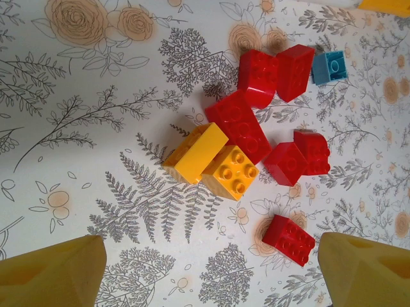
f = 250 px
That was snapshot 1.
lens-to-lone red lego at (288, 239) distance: 24.3 cm
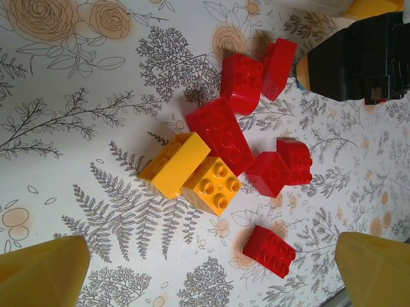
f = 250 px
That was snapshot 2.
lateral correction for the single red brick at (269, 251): 5.7 cm right
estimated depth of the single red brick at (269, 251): 23.6 cm
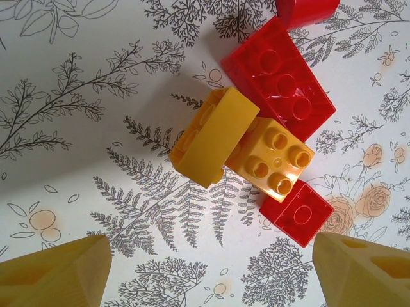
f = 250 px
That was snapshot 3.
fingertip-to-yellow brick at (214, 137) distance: 4.9 cm
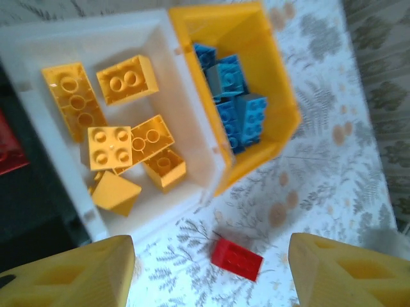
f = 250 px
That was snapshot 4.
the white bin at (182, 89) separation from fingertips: 14.6 cm
